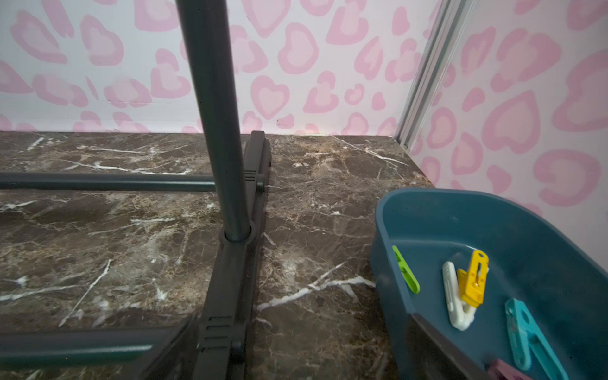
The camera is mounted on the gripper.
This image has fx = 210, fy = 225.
Question: How much further along its pointing direction must the tool tip go to reach the level of the yellow clothespin at (474, 279)?
Answer: 7.3 centimetres.

Question: How much further along its pointing direction must the tool tip go to reach the level of the white clothespin at (453, 298)?
Answer: 6.9 centimetres.

Question: How much further along its pointing direction must the tool tip go to reach the level of the blue bin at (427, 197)?
Answer: 12.9 centimetres.

Question: left or right of the gripper, the white clothespin at (453, 298)?
Answer: Right.

Question: Should the hand be moved left or right to match up with the blue bin?
Answer: Right.

